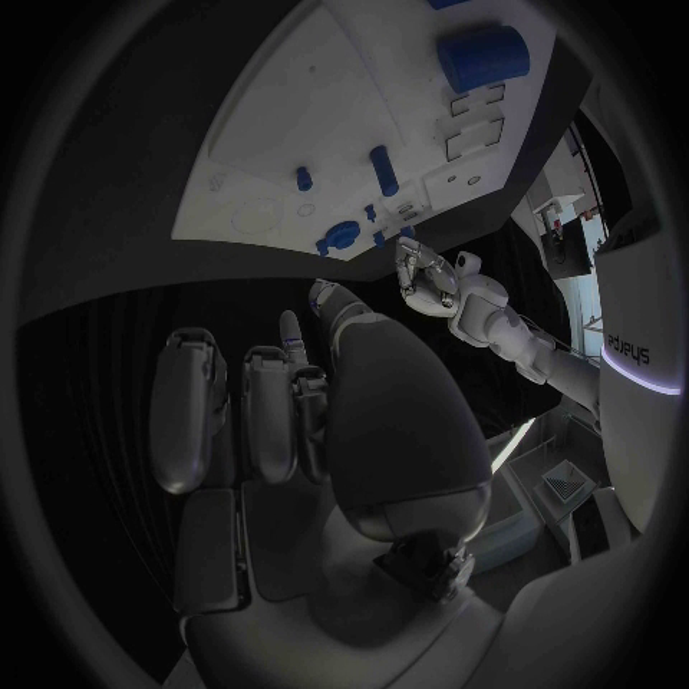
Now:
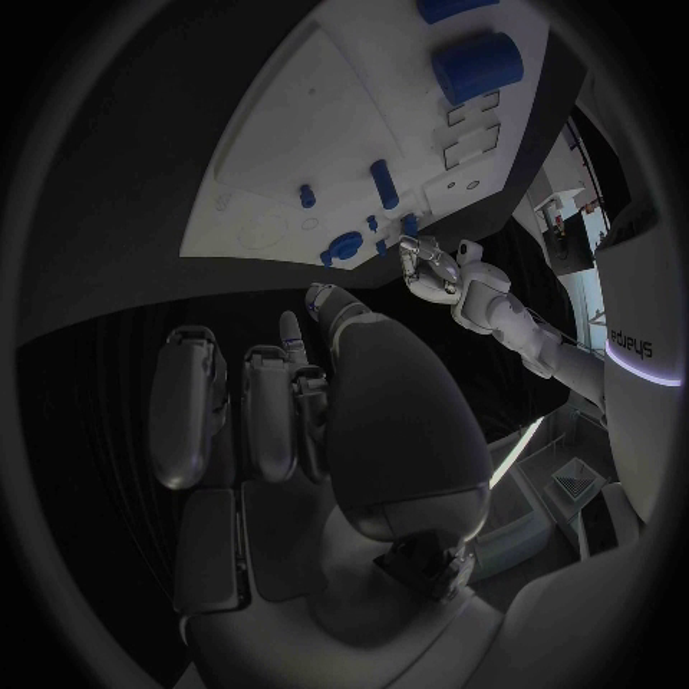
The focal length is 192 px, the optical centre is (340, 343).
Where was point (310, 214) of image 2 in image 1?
[307, 199]
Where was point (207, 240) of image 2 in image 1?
[200, 222]
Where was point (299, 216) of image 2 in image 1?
[295, 200]
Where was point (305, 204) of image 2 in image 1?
[301, 187]
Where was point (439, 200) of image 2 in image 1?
[440, 193]
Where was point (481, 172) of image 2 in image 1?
[483, 168]
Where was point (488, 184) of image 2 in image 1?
[489, 180]
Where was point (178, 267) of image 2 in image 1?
[170, 250]
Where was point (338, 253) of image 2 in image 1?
[334, 242]
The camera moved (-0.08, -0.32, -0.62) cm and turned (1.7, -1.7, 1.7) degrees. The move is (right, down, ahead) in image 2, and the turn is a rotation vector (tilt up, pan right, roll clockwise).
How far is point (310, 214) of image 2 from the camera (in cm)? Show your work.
In image 1: (307, 199)
Lens distortion: too large to triangulate
Depth by eye ≈ 21.6 cm
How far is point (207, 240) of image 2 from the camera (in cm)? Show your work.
In image 1: (200, 222)
Lens distortion: too large to triangulate
Depth by eye ≈ 17.2 cm
